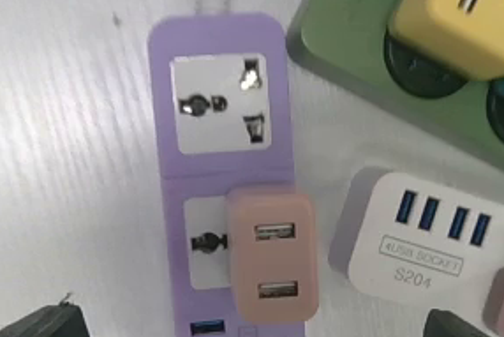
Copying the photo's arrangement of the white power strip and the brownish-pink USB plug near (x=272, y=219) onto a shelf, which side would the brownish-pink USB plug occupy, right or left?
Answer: left
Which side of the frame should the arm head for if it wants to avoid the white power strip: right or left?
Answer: left
